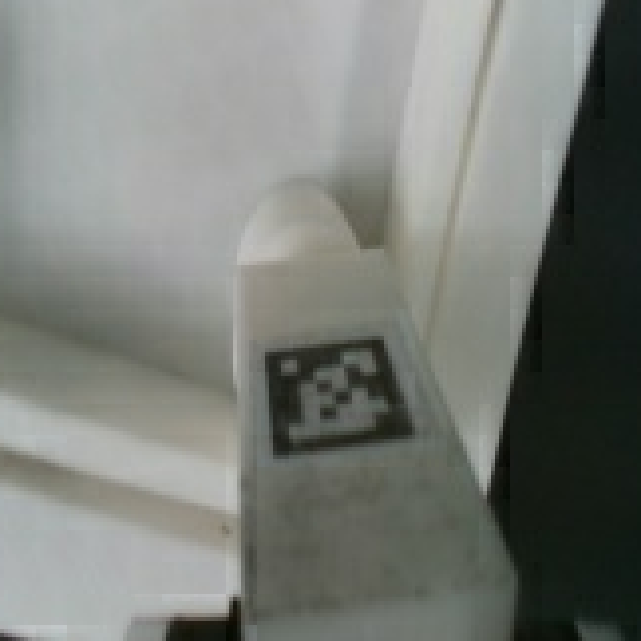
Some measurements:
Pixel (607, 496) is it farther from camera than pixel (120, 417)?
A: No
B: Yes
B: Yes
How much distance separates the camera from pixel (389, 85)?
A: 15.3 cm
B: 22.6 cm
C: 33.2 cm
A: 15.3 cm
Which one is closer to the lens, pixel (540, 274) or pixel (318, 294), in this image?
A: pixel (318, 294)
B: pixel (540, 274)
A: pixel (318, 294)
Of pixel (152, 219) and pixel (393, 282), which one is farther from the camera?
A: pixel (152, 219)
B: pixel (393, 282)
A: pixel (152, 219)
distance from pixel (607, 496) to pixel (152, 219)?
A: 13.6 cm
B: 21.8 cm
A: 13.6 cm
